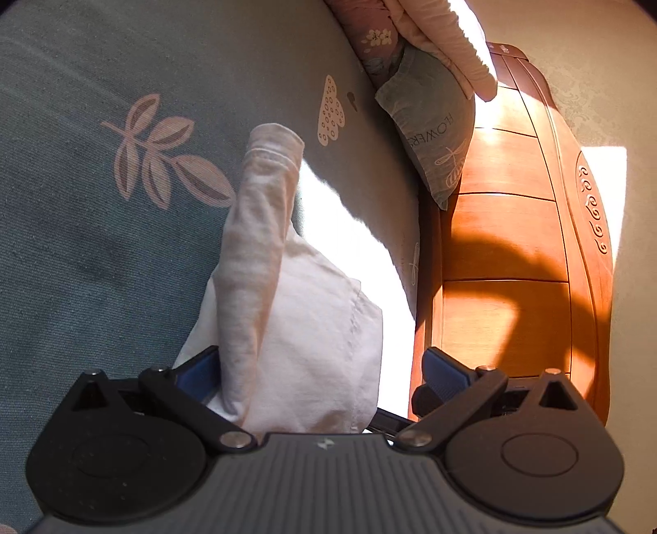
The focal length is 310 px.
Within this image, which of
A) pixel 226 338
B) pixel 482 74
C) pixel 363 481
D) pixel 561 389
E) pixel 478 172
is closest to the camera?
pixel 363 481

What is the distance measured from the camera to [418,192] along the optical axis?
832 millimetres

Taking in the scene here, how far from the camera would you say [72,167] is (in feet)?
0.367

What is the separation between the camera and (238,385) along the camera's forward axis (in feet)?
0.380

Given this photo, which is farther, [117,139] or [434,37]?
[434,37]

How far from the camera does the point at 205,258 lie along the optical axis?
0.651 feet

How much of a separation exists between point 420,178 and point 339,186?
1.756 feet

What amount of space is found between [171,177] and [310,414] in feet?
0.534

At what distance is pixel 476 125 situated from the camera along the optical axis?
2.731 ft

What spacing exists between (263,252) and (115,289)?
91 millimetres

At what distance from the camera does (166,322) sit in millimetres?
170

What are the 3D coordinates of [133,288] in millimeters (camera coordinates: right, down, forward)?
(-109, 6, 150)

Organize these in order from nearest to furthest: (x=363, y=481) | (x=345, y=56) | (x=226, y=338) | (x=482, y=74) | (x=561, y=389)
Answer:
1. (x=363, y=481)
2. (x=561, y=389)
3. (x=226, y=338)
4. (x=345, y=56)
5. (x=482, y=74)

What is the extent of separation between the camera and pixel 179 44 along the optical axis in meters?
0.163

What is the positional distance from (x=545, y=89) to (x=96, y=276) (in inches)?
58.23

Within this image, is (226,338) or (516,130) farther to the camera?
(516,130)

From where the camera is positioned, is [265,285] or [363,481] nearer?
[363,481]

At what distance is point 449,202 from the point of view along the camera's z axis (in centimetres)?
80.2

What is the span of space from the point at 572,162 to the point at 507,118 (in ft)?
0.903

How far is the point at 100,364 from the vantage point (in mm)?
126

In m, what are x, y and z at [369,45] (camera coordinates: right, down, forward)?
(0.088, -0.461, 0.475)

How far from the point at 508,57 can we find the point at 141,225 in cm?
152.0

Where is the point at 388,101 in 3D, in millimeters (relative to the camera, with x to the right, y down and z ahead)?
(118, -328, 493)
